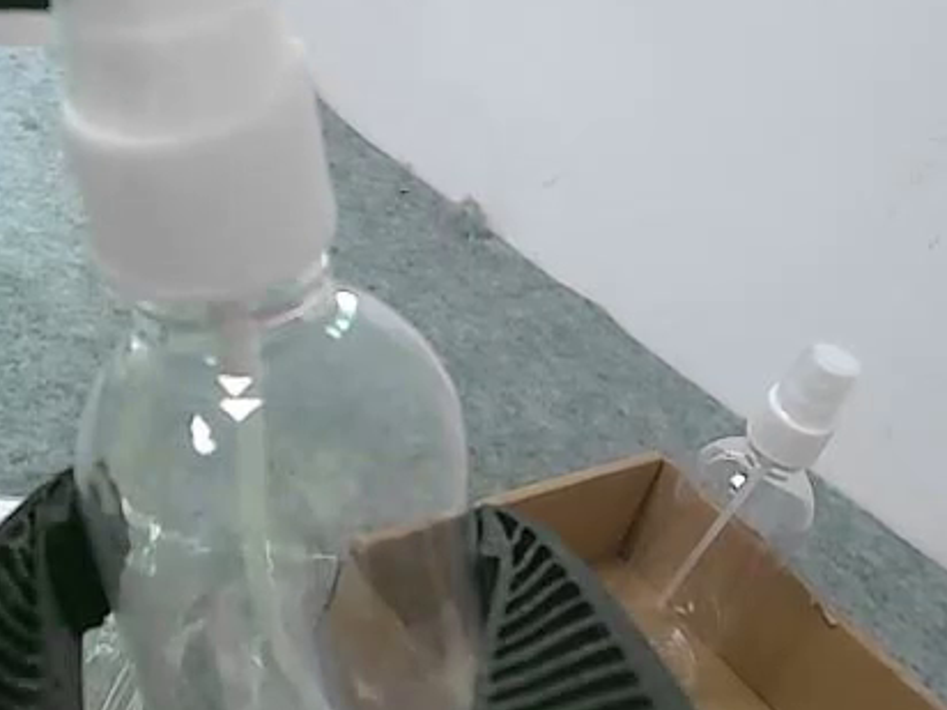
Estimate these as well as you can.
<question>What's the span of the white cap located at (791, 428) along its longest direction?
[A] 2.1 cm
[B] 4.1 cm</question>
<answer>[B]</answer>
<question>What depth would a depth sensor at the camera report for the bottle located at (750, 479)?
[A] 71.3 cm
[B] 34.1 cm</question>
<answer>[B]</answer>
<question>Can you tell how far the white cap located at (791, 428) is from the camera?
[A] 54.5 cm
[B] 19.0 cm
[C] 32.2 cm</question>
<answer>[C]</answer>
